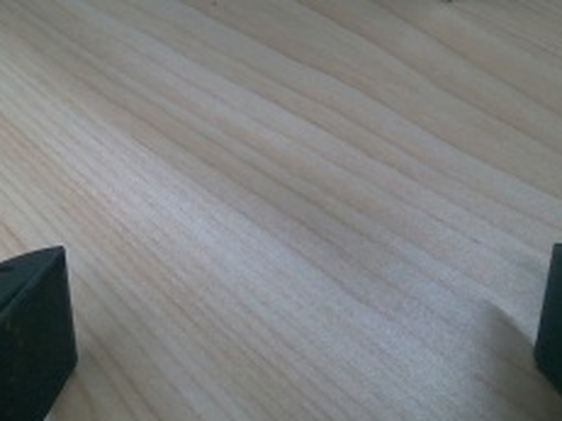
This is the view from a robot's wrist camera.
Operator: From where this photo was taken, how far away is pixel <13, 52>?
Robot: The z-distance from the camera to pixel <13, 52> is 11.9 centimetres.
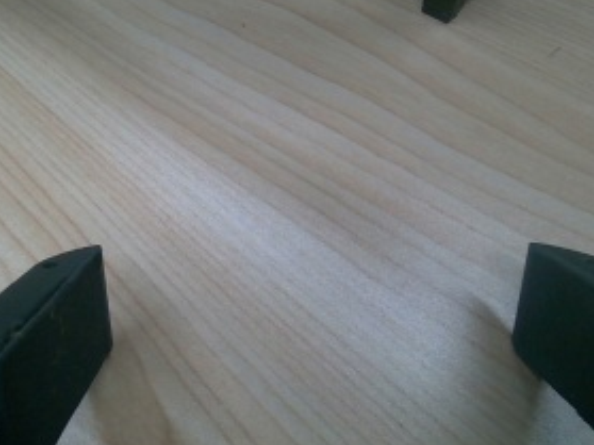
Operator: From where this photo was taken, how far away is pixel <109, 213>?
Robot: The z-distance from the camera to pixel <109, 213> is 9.7 centimetres.
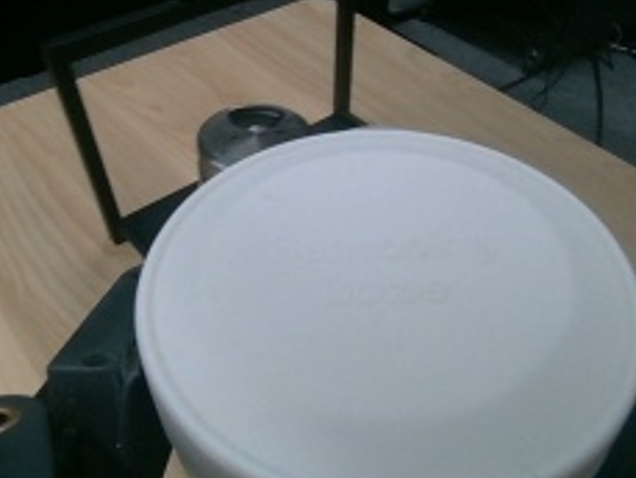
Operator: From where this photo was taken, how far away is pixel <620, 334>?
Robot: The z-distance from the camera to pixel <620, 334> is 7.0 centimetres.
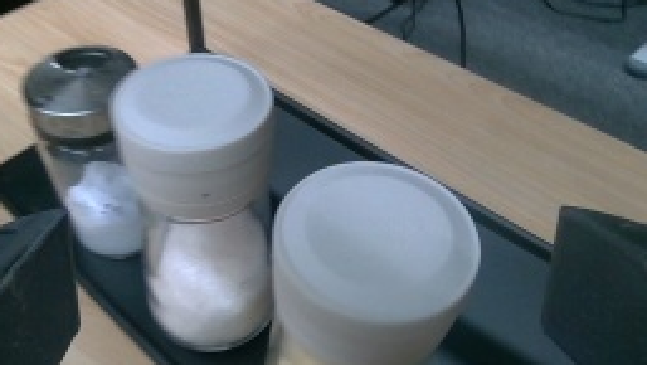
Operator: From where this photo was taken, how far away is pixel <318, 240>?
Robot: The z-distance from the camera to pixel <318, 240> is 14.4 centimetres.
